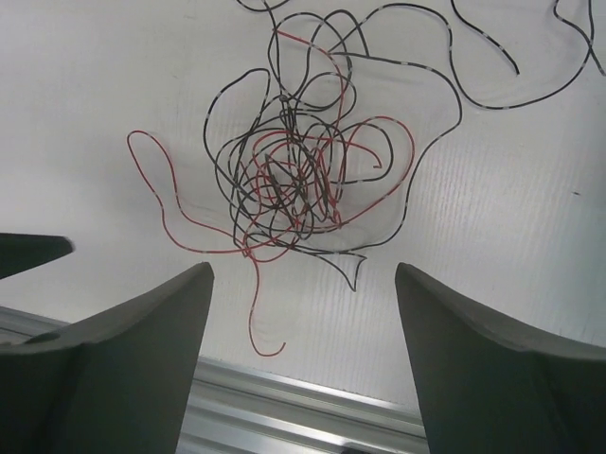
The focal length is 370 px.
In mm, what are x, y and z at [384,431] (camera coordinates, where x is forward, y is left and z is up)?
(302, -65, -170)

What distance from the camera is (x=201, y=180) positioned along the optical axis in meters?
0.299

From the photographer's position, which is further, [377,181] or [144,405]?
[377,181]

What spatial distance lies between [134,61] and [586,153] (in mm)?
342

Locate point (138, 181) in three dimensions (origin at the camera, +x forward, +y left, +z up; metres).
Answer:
(0.308, 0.140, 0.037)

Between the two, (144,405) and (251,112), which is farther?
(251,112)

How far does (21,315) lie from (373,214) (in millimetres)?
344

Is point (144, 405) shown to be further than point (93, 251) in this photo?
No

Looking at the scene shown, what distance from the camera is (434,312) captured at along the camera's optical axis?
0.346 feet

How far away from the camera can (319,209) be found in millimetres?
286

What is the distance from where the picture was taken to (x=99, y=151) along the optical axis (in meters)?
0.311

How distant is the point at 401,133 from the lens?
0.269 m

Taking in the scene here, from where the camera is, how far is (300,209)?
0.288 metres

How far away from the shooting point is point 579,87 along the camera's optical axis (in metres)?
0.249

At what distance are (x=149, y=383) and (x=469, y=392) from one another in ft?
0.249

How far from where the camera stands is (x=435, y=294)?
10.9 cm

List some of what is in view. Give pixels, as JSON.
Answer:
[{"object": "cables", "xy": [294, 180]}]

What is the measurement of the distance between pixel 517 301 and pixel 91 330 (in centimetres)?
28.1
